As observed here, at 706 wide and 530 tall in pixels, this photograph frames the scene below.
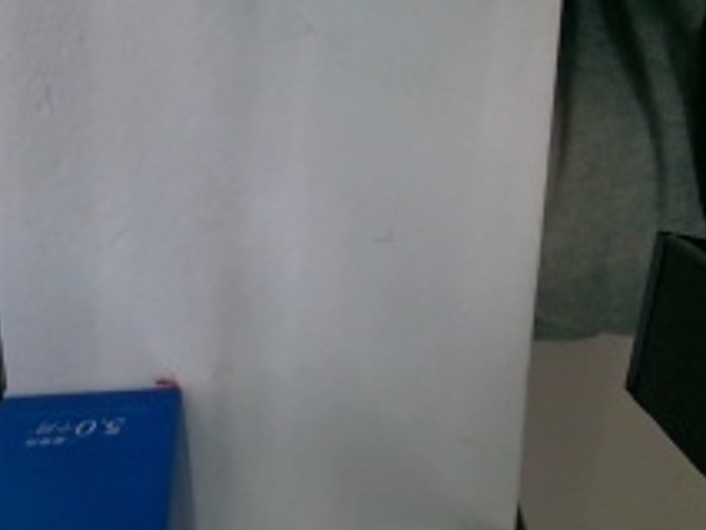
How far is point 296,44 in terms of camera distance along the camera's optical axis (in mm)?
249

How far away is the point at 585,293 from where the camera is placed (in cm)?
41.4

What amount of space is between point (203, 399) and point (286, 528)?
7.2 cm

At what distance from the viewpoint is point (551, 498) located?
1.133 m

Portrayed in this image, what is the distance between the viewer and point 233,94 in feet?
0.821

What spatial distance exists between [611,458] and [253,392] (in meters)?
0.968

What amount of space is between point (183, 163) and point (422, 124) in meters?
0.088

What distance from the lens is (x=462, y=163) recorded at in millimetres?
273

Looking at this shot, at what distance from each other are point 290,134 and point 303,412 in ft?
0.370

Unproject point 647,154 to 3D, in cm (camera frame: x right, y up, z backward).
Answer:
(15.1, 5.8, -39.5)

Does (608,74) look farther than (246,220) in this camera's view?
Yes

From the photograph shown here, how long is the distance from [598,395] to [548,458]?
0.118 metres

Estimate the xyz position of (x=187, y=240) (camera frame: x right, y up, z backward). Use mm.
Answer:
(-62, 9, -263)

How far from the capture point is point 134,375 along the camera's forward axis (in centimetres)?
27.6

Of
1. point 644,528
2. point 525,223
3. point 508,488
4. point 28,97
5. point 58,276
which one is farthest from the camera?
point 644,528

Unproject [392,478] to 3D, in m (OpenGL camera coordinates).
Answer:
(0.016, -0.090, -0.311)

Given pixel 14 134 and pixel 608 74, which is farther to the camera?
pixel 608 74

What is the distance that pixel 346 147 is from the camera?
0.264 metres

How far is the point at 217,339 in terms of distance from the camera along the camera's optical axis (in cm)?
27.8

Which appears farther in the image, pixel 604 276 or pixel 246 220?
pixel 604 276

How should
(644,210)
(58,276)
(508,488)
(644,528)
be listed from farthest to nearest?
(644,528)
(644,210)
(508,488)
(58,276)

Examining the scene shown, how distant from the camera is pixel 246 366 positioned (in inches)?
11.16

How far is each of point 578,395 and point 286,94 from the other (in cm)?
92.4
